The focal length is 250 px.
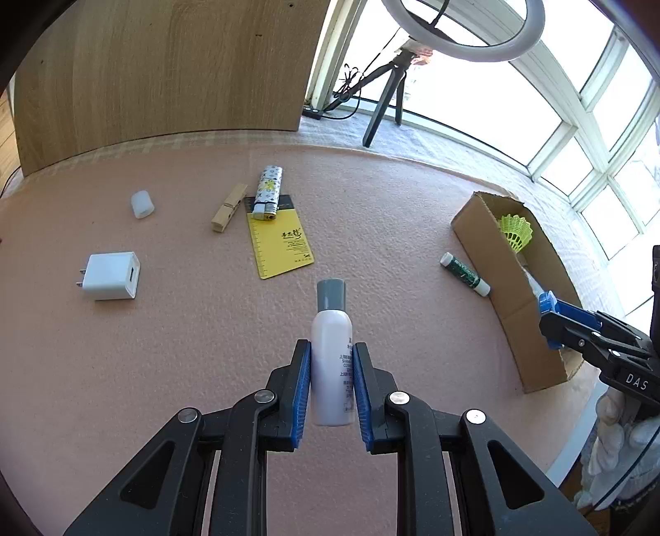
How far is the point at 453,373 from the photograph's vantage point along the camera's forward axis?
20.6 cm

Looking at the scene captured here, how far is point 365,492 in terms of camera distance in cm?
13.7

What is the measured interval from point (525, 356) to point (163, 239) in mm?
397

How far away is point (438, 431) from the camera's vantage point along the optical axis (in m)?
0.06

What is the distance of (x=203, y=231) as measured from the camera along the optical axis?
210 millimetres

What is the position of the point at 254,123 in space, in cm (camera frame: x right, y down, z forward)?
(-11.4, -23.4, 31.3)

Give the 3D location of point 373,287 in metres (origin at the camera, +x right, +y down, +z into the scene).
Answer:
(0.038, 0.006, 0.230)

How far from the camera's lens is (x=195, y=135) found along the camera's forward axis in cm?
28.3

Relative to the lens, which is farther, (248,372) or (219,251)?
(219,251)

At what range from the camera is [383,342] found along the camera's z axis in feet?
0.67

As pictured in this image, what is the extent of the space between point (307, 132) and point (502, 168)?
2.118 feet

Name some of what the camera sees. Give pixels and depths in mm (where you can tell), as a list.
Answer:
- wooden clothespin (228, 208): 217 mm
- small white cap (142, 203): 194 mm
- patterned lighter (268, 192): 240 mm
- ring-light tripod (388, 95)
- yellow card (281, 243): 225 mm
- white charger (109, 276)

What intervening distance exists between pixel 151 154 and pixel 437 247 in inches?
15.43

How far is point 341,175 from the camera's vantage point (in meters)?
0.30

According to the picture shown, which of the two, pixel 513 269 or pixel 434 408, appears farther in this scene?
pixel 513 269

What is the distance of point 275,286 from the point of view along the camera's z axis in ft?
0.67

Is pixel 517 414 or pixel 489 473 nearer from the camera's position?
pixel 489 473

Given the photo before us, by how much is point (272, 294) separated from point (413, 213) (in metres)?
0.21
